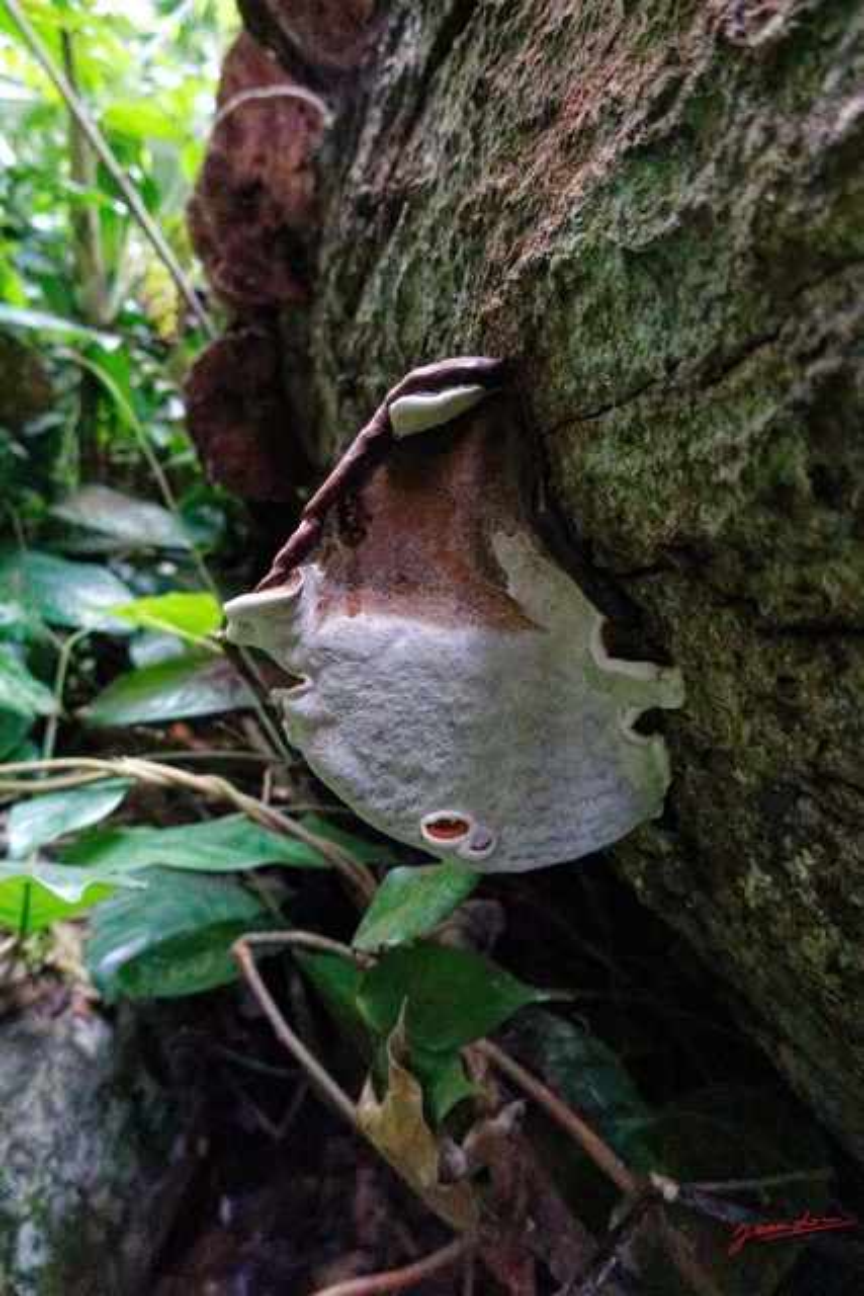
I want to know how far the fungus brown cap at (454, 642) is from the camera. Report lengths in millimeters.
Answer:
approximately 268 mm
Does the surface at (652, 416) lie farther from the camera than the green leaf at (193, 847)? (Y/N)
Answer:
N
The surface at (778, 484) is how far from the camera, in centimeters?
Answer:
approximately 22.1 cm
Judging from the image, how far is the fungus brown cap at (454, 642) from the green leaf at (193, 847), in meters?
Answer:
approximately 0.197 m
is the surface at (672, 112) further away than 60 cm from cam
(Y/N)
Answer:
N
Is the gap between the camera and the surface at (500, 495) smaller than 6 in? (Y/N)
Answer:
N
